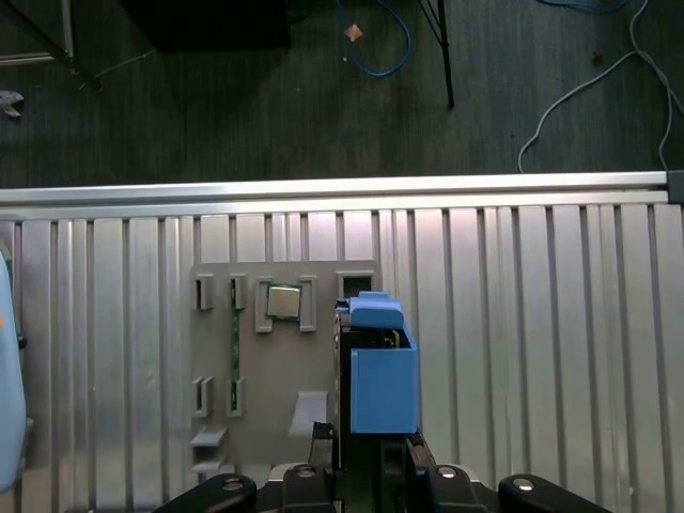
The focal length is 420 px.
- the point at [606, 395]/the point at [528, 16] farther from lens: The point at [528, 16]
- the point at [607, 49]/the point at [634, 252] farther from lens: The point at [607, 49]
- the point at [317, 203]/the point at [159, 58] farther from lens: The point at [159, 58]
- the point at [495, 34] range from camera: 1.35 m
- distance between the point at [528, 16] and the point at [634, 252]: 1.21 m
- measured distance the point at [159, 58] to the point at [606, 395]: 1.45 m
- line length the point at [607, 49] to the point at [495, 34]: 0.37 m
